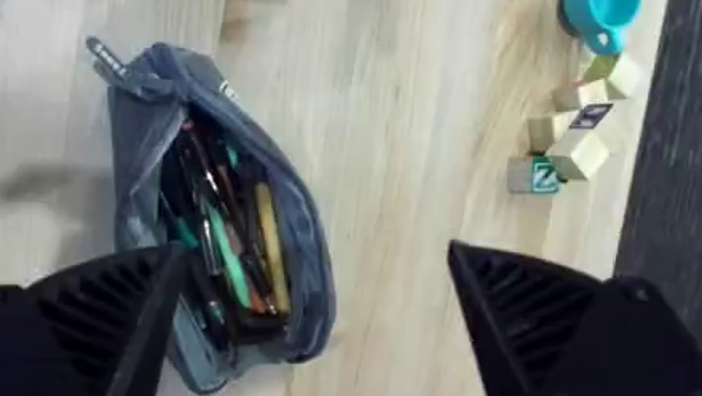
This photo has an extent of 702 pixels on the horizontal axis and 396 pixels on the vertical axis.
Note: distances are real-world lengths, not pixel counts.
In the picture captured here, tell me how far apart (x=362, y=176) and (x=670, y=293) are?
1.690m

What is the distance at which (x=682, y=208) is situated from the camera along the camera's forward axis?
1813mm

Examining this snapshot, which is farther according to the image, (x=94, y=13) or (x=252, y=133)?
(x=94, y=13)

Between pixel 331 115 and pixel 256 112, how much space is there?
59mm

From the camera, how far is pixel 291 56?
43.5 cm

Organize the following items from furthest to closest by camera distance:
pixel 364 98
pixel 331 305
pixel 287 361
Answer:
1. pixel 364 98
2. pixel 287 361
3. pixel 331 305

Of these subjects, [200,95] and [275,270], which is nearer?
[200,95]

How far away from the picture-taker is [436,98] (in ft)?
1.595

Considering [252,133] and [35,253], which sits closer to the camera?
[252,133]

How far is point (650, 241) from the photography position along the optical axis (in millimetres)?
1779

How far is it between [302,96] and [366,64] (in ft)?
0.191

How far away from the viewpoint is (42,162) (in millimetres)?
376

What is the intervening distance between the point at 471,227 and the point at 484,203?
0.078 feet

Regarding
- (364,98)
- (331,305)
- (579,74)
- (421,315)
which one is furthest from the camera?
(579,74)

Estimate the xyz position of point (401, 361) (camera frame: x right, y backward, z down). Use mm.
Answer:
(42, -498, 139)

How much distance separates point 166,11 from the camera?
0.398 m

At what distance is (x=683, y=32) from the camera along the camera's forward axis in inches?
69.00

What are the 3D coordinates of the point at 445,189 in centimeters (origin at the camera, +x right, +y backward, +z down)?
(7.9, -49.8, -0.7)

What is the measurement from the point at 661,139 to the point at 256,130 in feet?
5.620

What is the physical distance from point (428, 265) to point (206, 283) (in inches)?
7.72

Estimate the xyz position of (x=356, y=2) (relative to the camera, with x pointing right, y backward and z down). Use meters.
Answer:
(0.004, -0.451, -0.149)

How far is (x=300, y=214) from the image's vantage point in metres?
0.353

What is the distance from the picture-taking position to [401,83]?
18.60 inches
